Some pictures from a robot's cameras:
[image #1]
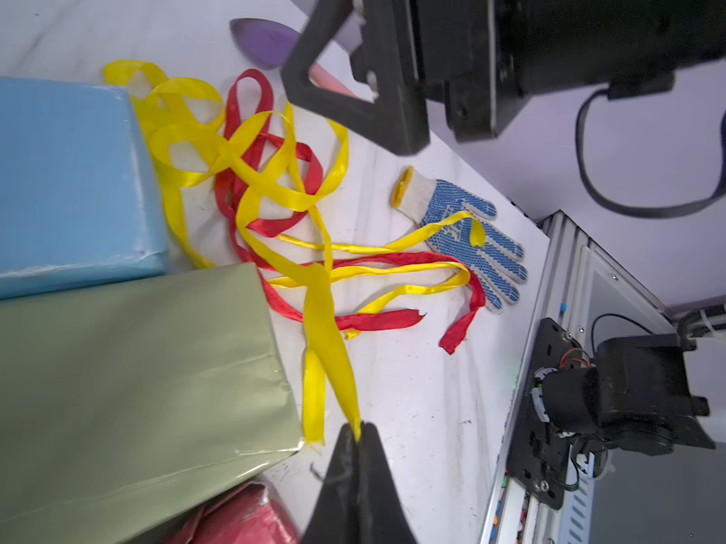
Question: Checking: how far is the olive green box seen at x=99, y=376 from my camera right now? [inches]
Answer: 6.8 in

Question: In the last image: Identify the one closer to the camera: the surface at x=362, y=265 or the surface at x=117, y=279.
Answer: the surface at x=117, y=279

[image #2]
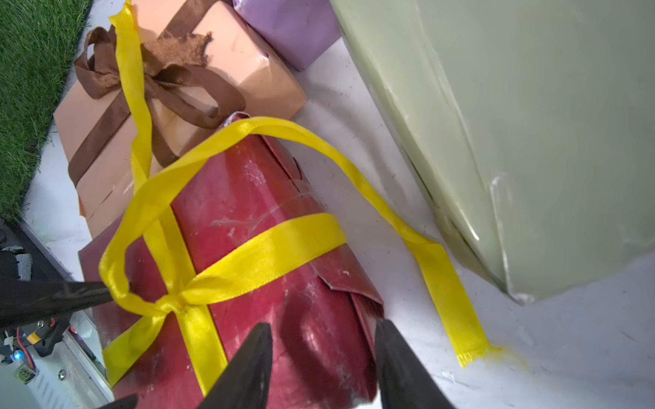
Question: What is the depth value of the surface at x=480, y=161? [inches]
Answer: 3.7 in

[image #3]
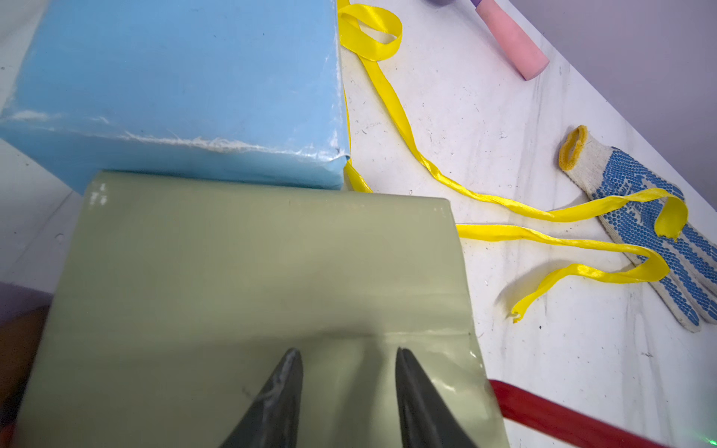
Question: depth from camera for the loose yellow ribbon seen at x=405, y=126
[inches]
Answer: 8.9 in

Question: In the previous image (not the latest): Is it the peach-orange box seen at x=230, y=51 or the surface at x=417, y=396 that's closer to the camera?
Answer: the surface at x=417, y=396

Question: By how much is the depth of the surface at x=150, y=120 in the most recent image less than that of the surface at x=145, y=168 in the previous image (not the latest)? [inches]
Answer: 1.4 in

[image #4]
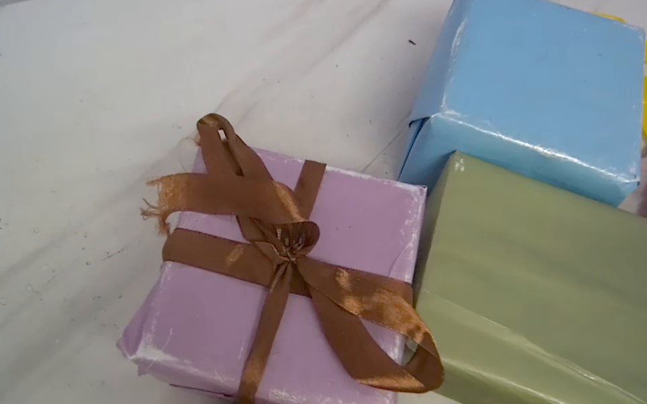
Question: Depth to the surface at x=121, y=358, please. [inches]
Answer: 11.0 in

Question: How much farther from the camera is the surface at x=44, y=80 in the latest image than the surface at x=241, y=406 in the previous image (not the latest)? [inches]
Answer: 11.5 in

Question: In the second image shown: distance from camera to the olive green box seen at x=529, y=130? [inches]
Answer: 3.6 in

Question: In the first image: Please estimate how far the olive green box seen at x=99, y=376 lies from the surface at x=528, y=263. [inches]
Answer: 19.4 in

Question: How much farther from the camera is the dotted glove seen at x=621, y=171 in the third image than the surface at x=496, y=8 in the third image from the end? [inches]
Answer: 7.3 in

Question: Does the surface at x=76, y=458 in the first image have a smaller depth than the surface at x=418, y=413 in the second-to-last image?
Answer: nope

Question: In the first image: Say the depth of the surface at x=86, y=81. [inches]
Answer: 11.4 in

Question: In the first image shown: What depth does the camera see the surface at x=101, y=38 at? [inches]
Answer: 12.2 in

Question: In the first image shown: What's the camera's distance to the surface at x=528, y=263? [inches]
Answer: 18.0 in

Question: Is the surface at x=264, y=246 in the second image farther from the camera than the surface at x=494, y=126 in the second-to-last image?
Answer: nope

